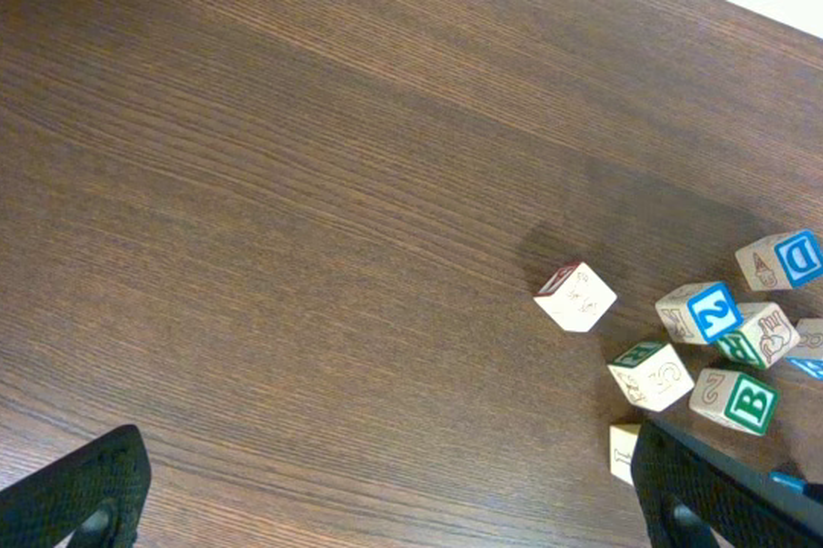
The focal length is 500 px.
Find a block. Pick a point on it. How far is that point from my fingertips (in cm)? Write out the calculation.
Where the fingertips would meet: pixel (389, 450), depth ~ 9.5 cm
Block: pixel (573, 297), depth ~ 29.3 cm
Forward = object depth - fingertip depth = 29.3 - 9.5 = 19.8 cm
Right of the fingertips ~ 10.7 cm
Down from the fingertips ~ -2.1 cm
Total distance = sqrt(forward**2 + right**2 + down**2) = sqrt(19.8**2 + 10.7**2 + (-2.1)**2) = 22.6 cm
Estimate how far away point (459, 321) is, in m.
0.32
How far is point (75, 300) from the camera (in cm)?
28.8
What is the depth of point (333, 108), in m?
0.32
